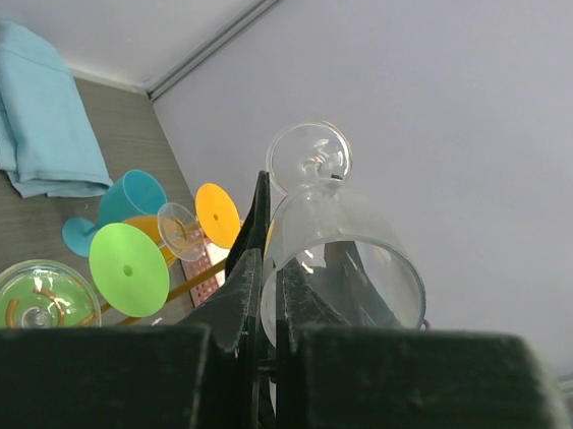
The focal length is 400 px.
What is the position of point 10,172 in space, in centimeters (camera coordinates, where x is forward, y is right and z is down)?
(59.7, -42.8, -6.6)

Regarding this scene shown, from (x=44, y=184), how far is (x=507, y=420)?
73.5 centimetres

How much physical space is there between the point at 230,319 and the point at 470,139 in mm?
851

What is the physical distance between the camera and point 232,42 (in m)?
1.003

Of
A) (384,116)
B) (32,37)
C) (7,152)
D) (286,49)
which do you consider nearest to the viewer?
(7,152)

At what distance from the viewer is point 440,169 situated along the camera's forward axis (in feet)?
2.771

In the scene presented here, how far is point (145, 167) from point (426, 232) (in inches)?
25.41

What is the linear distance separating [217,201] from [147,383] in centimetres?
41.6

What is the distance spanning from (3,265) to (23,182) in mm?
141

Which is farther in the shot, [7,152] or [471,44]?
[471,44]

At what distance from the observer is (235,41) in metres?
1.000

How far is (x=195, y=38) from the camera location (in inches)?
38.46

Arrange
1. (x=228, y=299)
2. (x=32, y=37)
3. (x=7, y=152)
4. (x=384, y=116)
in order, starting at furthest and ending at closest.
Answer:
1. (x=384, y=116)
2. (x=32, y=37)
3. (x=7, y=152)
4. (x=228, y=299)

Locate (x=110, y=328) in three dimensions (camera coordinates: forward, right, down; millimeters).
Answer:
(33, -15, 10)

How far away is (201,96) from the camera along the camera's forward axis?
3.441 feet

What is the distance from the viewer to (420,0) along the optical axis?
839mm

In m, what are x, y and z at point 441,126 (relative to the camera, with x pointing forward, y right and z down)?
(0.839, 0.322, -0.184)

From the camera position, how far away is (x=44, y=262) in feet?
0.744

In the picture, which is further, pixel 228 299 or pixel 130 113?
pixel 130 113

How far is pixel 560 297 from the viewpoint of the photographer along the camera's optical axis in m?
0.780

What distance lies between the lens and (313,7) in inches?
36.30

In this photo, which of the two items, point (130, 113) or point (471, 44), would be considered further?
point (130, 113)

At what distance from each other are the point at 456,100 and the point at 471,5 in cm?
18.8
